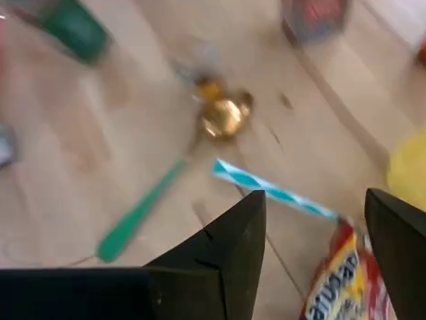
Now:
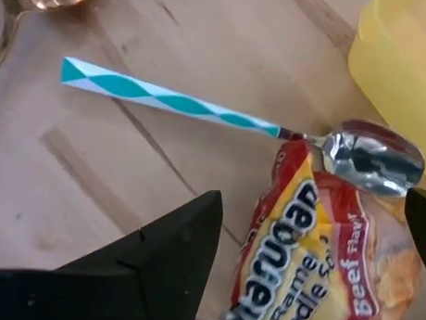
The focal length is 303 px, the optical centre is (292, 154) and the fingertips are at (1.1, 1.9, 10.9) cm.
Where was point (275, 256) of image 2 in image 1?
[329, 294]
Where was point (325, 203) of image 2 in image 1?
[362, 268]
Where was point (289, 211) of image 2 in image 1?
[339, 268]
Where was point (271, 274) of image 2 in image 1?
[326, 304]
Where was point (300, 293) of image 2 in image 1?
out of view
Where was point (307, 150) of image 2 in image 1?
[354, 232]
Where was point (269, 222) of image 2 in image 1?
[327, 273]
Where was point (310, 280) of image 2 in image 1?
[349, 314]
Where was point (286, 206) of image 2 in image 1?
[338, 264]
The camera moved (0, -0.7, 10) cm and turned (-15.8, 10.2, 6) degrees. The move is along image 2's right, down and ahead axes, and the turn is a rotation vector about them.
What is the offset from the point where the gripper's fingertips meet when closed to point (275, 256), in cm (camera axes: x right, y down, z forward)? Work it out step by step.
Match in image 1: (329, 294)
Lens distortion: small
With the camera's turn undone = (329, 294) rotated by (15.8, -10.2, -6) degrees = (283, 200)
Shift in y = 200 - 256 = -56 px
Pixels from centre = 200 - 154 = 46 px
Depth = (focal length × move down - pixels from centre × move ahead) / shift = (303 × (-0.7) - 46 × 10) / (-56) = (-212.1 - 460) / (-56) = -672.1 / (-56) = 12.0 cm
Right of the camera = (x - centre x) × depth / focal length = (275 - 292) × 12.0 / 303 = -0.7 cm
Down from the camera = (y - centre y) × depth / focal length = (256 - 154) × 12.0 / 303 = 4.0 cm
From the fingertips = (right, down, depth) - fingertips = (-0.7, 4.0, 12.0) - (1.1, 1.9, 10.9) = (-1.8, 2.1, 1.1) cm
Is that point where the fingertips would close? no
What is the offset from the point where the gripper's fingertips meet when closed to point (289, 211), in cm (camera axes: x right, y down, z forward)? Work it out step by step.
Match in image 1: (339, 268)
Lens distortion: small
With the camera's turn undone = (339, 268) rotated by (15.8, -10.2, -6) degrees = (290, 176)
Shift in y = 176 - 211 = -35 px
Pixels from centre = 176 - 154 = 22 px
Depth = (focal length × move down - pixels from centre × move ahead) / shift = (303 × (-0.7) - 22 × 10) / (-35) = (-212.1 - 220) / (-35) = -432.1 / (-35) = 12.3 cm
Right of the camera = (x - centre x) × depth / focal length = (289 - 292) × 12.3 / 303 = -0.1 cm
Down from the camera = (y - centre y) × depth / focal length = (211 - 154) × 12.3 / 303 = 2.3 cm
From the fingertips = (right, down, depth) - fingertips = (-0.1, 2.3, 12.3) - (1.1, 1.9, 10.9) = (-1.2, 0.4, 1.4) cm
Is that point where the fingertips would close? maybe
